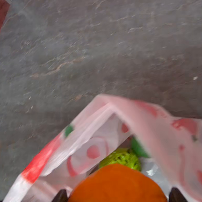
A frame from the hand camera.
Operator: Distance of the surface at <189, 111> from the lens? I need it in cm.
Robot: Estimated at 33.0 centimetres.
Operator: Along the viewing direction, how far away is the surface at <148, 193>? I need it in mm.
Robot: The surface at <148, 193> sits about 76 millimetres away.
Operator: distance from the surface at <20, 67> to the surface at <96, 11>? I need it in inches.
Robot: About 11.0 inches.
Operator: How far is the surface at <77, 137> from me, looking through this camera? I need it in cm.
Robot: Close to 14.6 centimetres.
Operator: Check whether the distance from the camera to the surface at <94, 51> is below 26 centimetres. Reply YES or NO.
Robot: NO
